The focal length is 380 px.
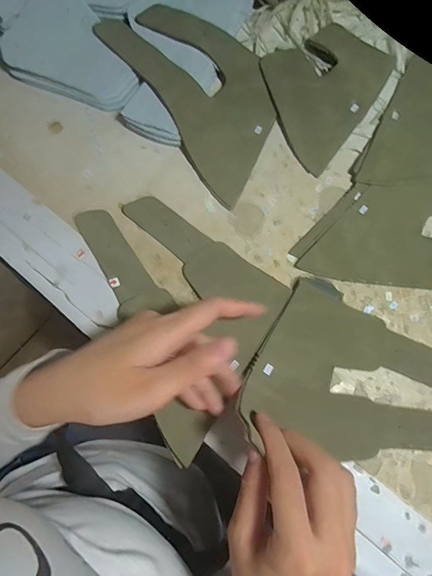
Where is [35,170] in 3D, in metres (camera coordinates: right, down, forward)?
(-0.161, -0.104, 0.337)

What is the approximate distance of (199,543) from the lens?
32.9cm

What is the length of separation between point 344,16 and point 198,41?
0.511 feet

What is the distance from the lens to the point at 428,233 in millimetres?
330

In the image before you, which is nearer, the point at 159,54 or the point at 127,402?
the point at 127,402

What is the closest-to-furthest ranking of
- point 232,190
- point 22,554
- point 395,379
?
point 22,554
point 395,379
point 232,190

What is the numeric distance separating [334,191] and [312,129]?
0.214 feet

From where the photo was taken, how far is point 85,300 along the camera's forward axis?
12.07 inches

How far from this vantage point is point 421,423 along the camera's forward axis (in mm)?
289

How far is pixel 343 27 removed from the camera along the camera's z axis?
1.267 ft

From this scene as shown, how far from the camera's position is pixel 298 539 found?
198 millimetres

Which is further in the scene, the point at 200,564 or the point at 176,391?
the point at 200,564

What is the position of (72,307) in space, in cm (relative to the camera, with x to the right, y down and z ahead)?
(-11.6, 1.6, 30.6)

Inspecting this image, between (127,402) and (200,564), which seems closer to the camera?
(127,402)

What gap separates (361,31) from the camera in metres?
0.383

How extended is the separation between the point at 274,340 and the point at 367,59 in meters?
0.295

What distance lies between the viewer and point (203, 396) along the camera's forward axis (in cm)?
27.1

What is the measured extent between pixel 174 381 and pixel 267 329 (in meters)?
0.107

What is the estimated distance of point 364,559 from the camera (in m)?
0.266

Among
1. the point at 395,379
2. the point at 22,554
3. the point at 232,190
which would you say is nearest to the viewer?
the point at 22,554

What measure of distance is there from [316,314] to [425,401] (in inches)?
4.17

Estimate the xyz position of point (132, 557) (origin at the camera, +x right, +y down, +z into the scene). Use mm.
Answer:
(-57, 183, 258)

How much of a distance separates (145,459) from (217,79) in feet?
1.243
